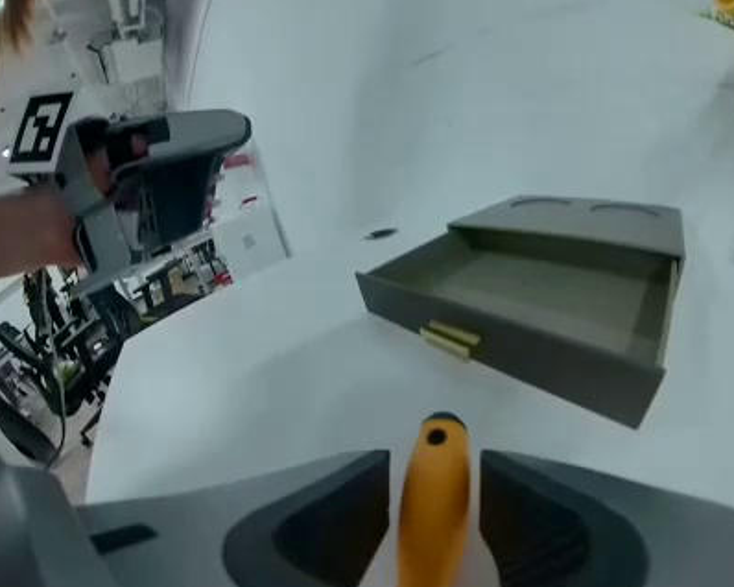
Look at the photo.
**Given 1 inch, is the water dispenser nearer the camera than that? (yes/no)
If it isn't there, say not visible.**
not visible

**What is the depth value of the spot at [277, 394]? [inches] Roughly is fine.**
9 inches

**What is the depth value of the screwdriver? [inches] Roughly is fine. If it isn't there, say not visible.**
3 inches

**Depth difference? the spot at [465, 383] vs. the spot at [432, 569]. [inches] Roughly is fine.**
4 inches

